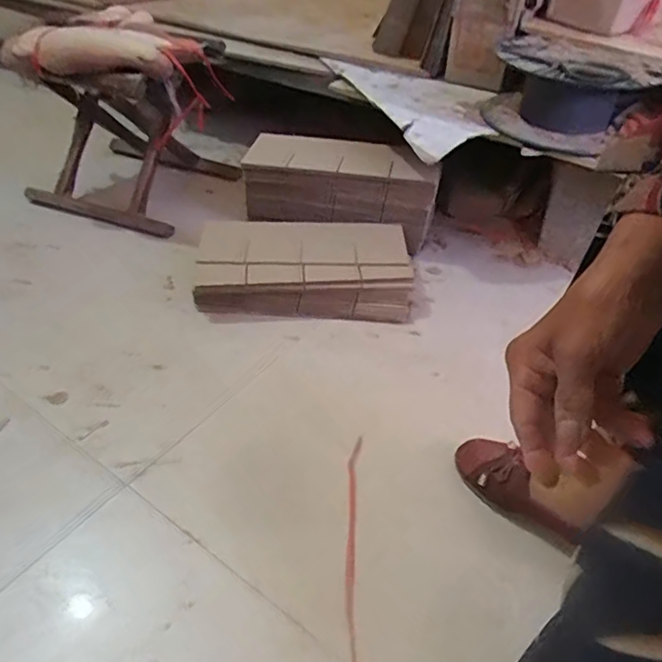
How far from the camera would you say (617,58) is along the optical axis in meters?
0.871

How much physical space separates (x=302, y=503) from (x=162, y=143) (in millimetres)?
819

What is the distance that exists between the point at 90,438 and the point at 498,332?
0.650 metres

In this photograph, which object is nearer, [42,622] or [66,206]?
[42,622]

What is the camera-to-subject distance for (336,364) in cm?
83.5

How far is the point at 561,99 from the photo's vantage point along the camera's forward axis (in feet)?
2.951

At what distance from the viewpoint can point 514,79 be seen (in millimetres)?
1022

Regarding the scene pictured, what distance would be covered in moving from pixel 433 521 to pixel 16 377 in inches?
23.17

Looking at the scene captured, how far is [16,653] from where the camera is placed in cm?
54.2

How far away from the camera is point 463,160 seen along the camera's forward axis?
1159mm

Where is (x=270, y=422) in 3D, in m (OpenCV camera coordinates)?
(-0.081, 0.123, 0.769)

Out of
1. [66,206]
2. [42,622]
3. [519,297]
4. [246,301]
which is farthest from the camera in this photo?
[66,206]

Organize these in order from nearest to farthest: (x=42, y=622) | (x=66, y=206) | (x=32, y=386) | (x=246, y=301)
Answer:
(x=42, y=622) → (x=32, y=386) → (x=246, y=301) → (x=66, y=206)

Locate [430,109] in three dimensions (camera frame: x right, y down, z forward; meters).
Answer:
(0.172, -0.383, 0.992)

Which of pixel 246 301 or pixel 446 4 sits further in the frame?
pixel 446 4

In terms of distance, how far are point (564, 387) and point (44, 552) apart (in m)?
0.566

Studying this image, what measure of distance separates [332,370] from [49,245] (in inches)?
24.76

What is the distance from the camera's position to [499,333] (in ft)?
3.164

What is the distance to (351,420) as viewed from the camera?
0.764 meters

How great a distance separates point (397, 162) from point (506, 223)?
249mm

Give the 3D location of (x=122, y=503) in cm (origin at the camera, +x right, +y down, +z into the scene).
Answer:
(-24.5, 20.3, 67.2)

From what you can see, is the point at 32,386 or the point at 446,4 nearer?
the point at 32,386

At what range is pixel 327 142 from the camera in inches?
42.32
